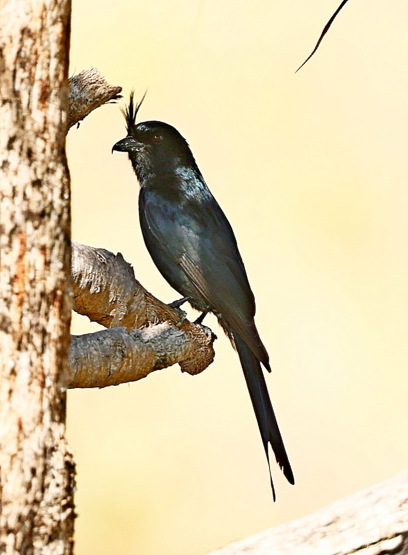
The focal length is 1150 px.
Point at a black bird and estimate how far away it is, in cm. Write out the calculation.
Location: (197, 254)
Endpoints: (131, 96), (292, 482)
Size in pixels = √((292 − 131)² + (482 − 96)²) = 418 px
Actual size ≈ 26.0 cm
Depth = focal length × actual size ÷ size in pixels = 1150 × 26.0 ÷ 418 = 71.5 cm
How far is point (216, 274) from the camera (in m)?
0.703
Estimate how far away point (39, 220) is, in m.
0.416
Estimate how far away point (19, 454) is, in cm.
41.2
